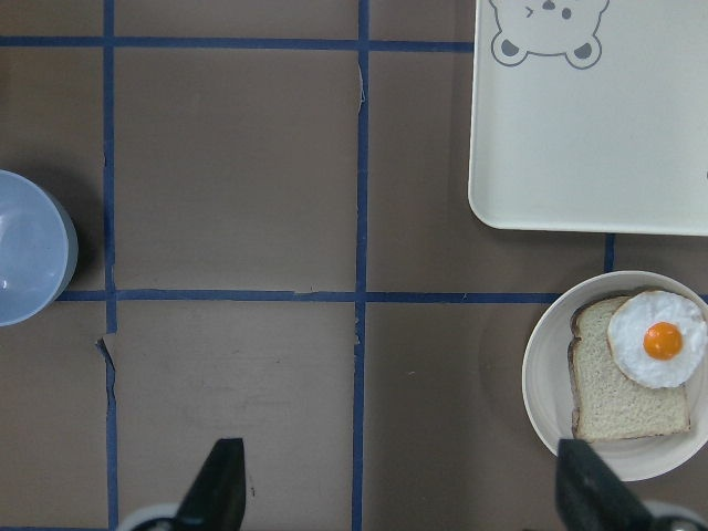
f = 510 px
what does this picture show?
it's a view from above of a few dishes, including one with bread and a fried egg on it, with dark gripper fingers at the bottom edge.
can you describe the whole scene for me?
a gripper's two dark fingers reach in from the bottom over a surface with blue lines on it. there's a light blue bowl at the left edge and a white tray with a bear drawing at the top right. below the tray, a round white dish holds a slice of bread with what looks like a fried egg on top.
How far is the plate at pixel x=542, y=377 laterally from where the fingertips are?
right 6.4 in
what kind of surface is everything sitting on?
it's a flat brownish surface marked into a grid with blue tape.
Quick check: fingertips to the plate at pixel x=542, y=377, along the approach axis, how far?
12.9 in
